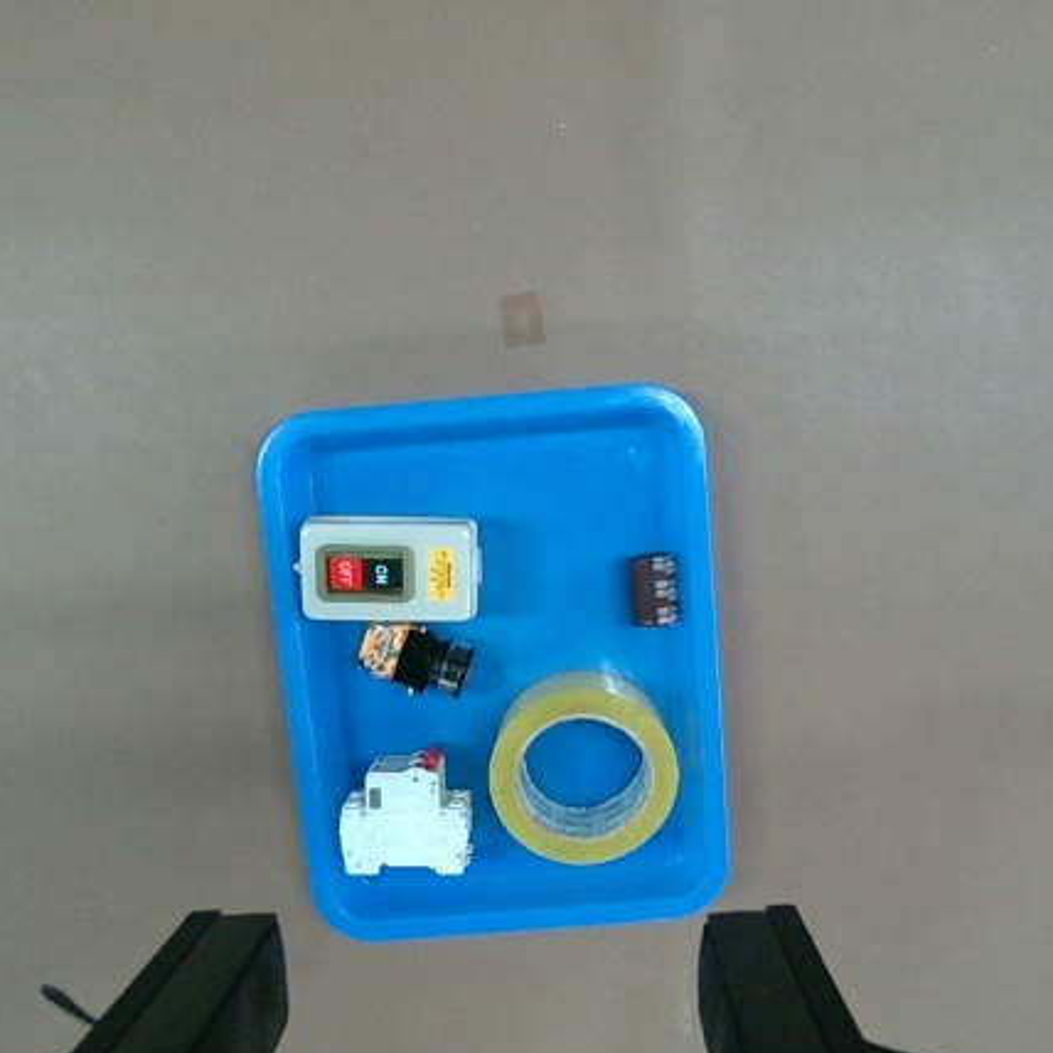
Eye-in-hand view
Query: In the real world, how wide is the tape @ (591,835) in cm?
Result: 11.1
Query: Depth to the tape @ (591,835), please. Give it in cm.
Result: 58.1
